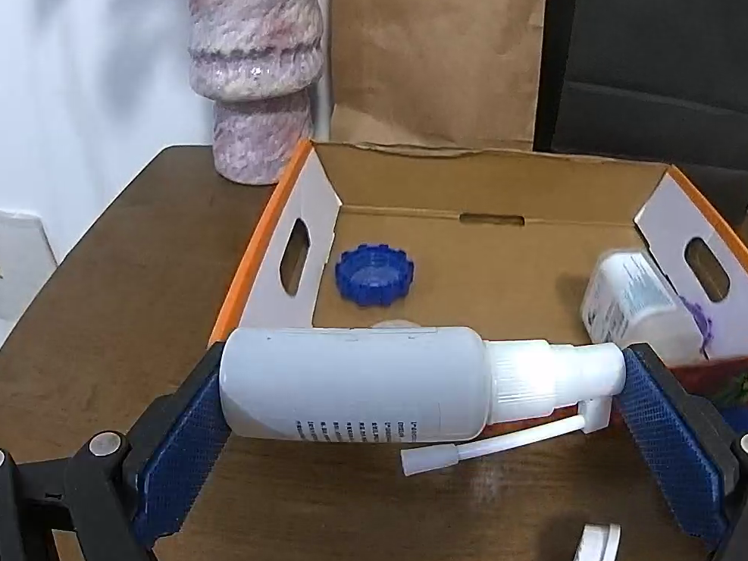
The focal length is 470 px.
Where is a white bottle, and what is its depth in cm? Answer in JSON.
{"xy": [291, 383], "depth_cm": 9.1}
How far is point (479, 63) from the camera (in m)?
0.410
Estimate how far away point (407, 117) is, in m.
0.444
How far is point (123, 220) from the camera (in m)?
0.371
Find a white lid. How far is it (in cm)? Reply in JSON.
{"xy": [599, 541], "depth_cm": 15.1}
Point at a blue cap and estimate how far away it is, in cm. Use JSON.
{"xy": [371, 274], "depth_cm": 31.0}
